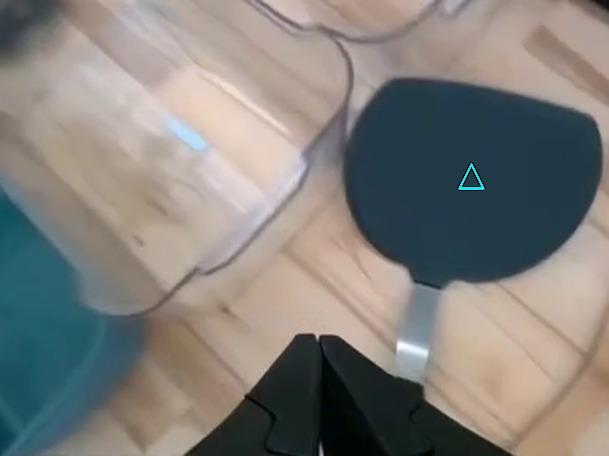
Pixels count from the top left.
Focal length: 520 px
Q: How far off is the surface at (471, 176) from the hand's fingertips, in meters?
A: 0.238
